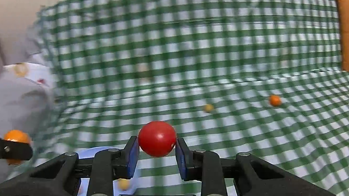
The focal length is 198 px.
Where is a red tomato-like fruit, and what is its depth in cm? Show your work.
Position in the image: (157, 139)
Edges: (157, 120), (157, 157)
Apparent size = 157 - 120 = 37 px
Real size: about 2.7 cm
Distance from the camera = focal length * real size / apparent size = 198 * 2.7 / 37 = 14.4 cm
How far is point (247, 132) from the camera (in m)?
0.487
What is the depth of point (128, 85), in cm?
76.6
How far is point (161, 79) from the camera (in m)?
0.760
